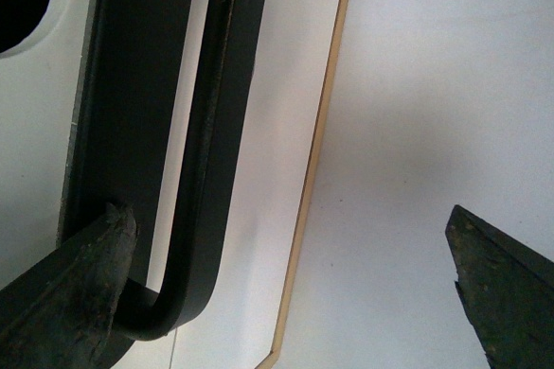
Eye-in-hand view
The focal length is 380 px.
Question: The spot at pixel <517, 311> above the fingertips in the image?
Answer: No.

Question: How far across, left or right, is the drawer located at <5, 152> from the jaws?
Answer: 0.063 m left or so.

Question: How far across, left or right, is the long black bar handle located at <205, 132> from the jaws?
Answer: 0.020 m left or so.

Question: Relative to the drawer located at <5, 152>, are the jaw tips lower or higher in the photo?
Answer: In the photo, the jaw tips appear lower than the drawer located at <5, 152>.

